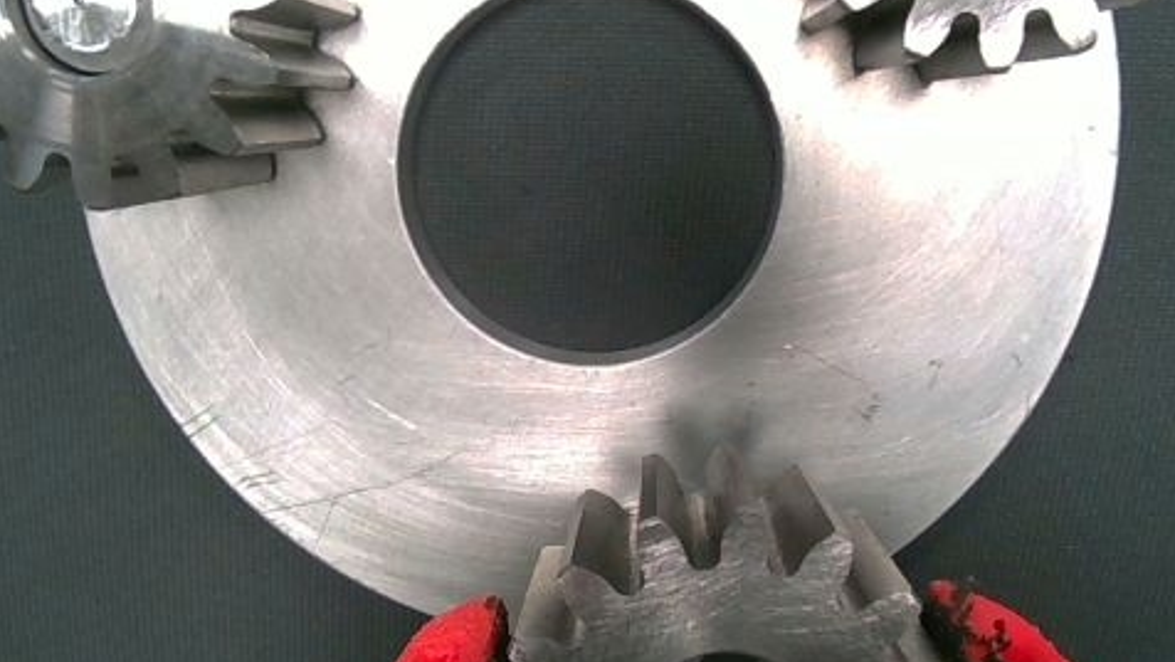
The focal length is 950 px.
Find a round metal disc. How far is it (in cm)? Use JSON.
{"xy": [889, 342], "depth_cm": 13.0}
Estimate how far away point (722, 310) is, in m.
0.131
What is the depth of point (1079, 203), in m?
0.124
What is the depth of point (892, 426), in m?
0.133
